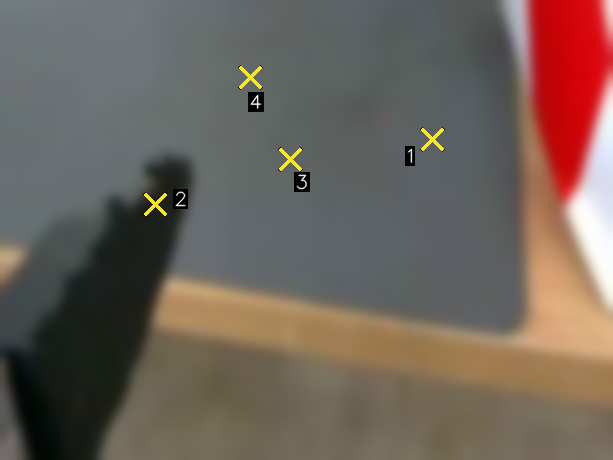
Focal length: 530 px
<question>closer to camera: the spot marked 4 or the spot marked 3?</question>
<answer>The spot marked 3.</answer>
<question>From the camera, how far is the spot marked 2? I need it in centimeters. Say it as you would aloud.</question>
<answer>Twelve centimetres.</answer>
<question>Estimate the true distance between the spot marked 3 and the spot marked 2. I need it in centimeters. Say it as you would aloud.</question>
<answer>Twenty-one centimetres.</answer>
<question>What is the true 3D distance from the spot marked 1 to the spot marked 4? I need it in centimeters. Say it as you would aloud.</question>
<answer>Fifteen centimetres.</answer>
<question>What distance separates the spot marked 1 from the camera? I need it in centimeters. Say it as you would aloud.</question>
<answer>Thirty-three centimetres.</answer>
